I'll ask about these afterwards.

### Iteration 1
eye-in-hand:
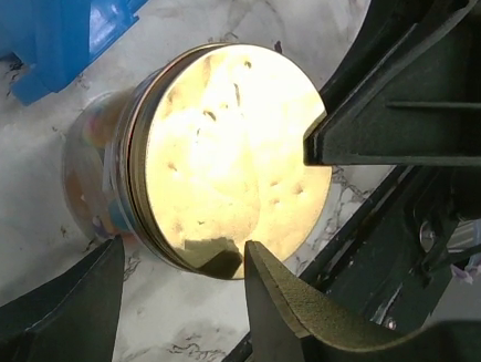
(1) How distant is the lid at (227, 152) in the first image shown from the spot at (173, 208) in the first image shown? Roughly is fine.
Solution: 1 inch.
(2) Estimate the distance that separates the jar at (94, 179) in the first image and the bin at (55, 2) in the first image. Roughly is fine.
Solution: 3 inches.

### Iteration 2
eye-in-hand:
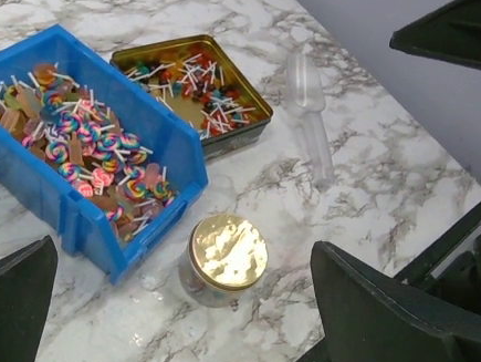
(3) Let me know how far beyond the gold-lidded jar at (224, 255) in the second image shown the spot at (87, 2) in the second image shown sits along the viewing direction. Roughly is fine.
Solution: 10 inches.
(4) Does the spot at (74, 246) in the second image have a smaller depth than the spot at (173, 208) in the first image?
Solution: No.
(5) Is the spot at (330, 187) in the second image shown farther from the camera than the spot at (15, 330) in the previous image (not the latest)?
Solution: Yes.
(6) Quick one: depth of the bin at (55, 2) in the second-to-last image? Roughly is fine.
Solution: 4 inches.
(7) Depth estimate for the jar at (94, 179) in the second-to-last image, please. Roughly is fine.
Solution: 6 inches.
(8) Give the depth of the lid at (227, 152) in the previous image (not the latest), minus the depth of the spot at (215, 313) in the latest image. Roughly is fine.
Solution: -13 inches.
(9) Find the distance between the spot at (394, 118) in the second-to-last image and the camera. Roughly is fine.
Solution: 7 inches.
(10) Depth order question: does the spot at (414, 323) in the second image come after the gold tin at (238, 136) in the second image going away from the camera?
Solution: No.
